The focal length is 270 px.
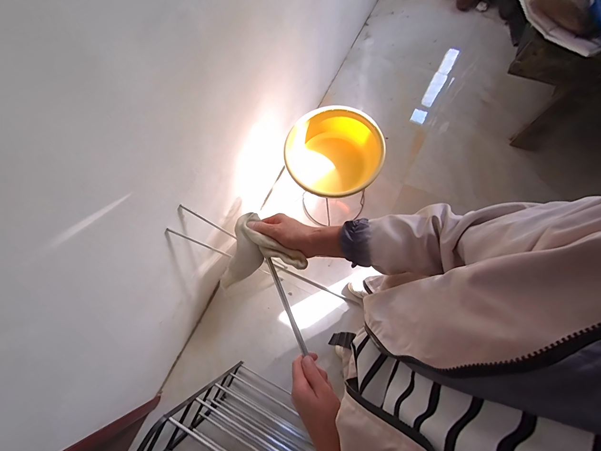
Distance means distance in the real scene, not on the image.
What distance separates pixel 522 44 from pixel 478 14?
875 mm

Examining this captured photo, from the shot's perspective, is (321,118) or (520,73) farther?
(520,73)

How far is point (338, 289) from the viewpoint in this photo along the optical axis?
55.36 inches

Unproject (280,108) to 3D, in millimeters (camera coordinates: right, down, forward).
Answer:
(-94, -553, 1285)

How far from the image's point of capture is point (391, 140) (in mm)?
1648

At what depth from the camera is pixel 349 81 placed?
68.60 inches

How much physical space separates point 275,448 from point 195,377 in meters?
0.546

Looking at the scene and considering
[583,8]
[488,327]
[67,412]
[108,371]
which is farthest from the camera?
[583,8]

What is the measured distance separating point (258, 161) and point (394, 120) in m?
0.867

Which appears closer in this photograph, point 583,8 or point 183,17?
point 183,17

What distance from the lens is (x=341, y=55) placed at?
167.6cm

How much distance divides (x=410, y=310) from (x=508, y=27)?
8.075 feet

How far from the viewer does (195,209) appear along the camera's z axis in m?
0.980

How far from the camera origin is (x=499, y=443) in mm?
177

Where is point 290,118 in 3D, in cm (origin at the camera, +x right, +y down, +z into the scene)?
(-5.2, -54.6, 138.3)

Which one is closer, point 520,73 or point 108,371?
point 108,371

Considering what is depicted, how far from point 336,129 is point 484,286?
3.234 ft

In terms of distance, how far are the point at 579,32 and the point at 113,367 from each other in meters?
2.271

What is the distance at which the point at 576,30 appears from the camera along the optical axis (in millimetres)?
1128

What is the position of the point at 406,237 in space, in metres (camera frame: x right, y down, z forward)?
(0.157, 0.017, 0.400)

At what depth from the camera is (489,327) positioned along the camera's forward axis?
21.0cm

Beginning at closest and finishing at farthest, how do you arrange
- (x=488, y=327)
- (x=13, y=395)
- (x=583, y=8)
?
1. (x=488, y=327)
2. (x=13, y=395)
3. (x=583, y=8)

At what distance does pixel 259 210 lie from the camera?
1.566 metres
